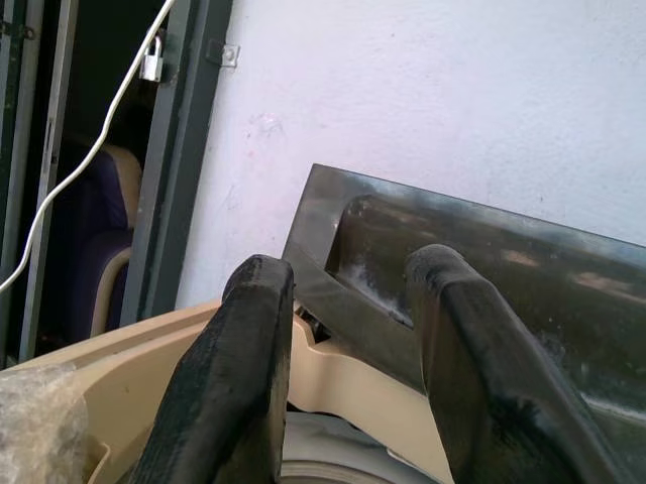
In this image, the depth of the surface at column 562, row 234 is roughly 12.5 in.
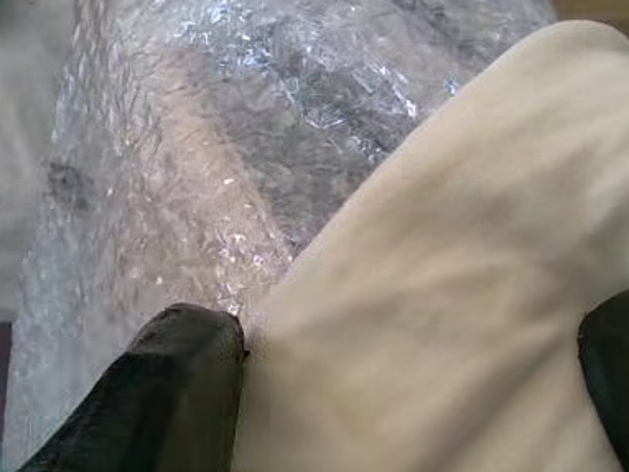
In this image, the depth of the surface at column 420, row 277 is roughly 3.9 in.
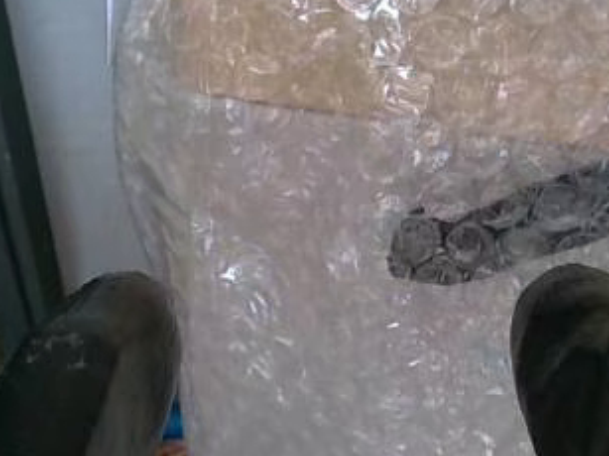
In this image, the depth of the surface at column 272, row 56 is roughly 6.9 in.
